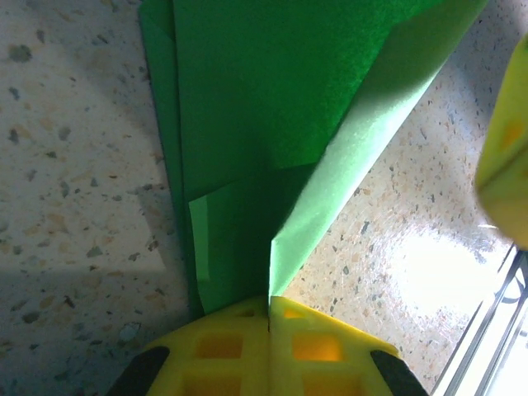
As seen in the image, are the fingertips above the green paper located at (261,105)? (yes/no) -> No.
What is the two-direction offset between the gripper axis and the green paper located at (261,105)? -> 2 millimeters left; 56 millimeters up.
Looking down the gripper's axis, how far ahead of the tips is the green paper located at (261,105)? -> 21 millimeters forward.
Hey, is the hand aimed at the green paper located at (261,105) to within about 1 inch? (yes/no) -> No
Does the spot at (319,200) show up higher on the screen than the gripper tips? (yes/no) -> Yes.
